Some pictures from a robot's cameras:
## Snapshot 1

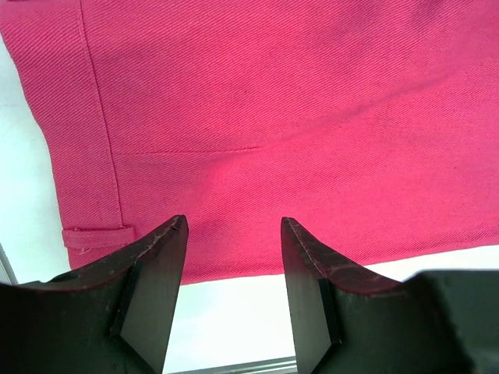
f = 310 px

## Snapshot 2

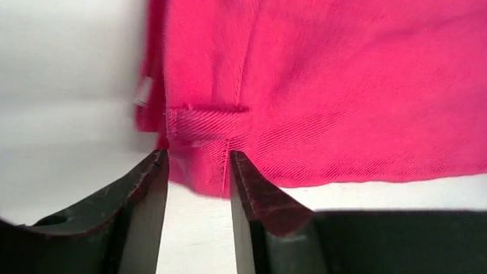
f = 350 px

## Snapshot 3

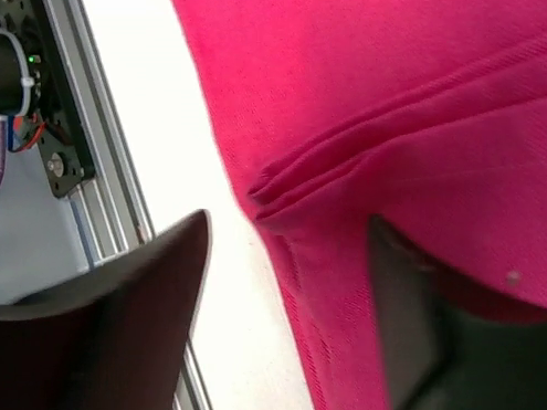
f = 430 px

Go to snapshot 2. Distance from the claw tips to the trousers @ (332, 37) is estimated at 8.8cm.
